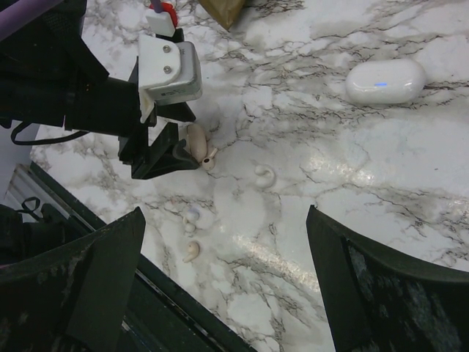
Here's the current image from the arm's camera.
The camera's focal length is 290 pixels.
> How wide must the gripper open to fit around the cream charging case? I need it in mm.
40 mm
